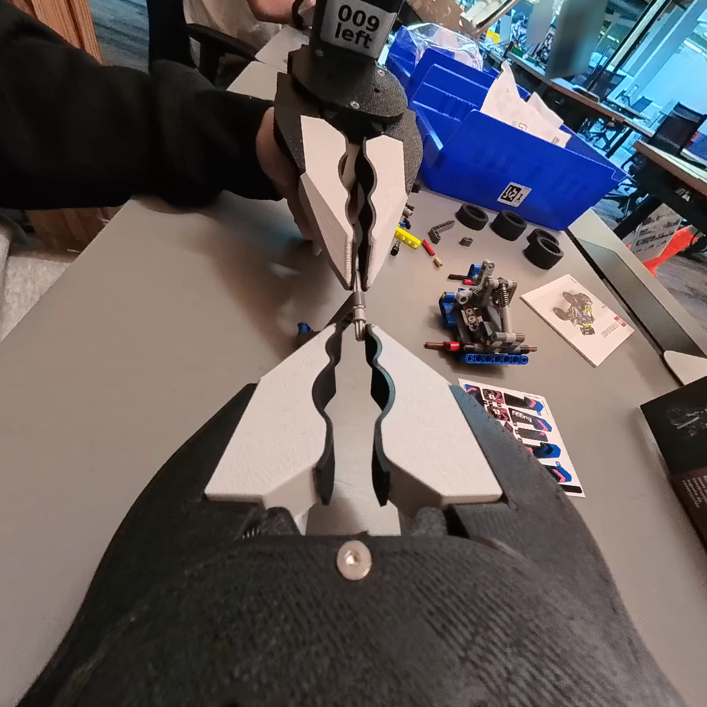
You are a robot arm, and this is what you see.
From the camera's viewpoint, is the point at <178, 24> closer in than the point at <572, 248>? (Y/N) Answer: N
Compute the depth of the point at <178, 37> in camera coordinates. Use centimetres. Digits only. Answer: 93.3
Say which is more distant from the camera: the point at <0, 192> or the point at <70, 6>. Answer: point at <70, 6>
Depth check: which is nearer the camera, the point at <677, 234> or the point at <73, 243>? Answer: point at <73, 243>
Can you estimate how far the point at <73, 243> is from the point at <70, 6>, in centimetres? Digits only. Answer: 47.9
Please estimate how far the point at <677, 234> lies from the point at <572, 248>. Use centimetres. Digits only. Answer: 307.8
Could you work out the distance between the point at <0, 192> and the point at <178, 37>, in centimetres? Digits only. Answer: 116.4
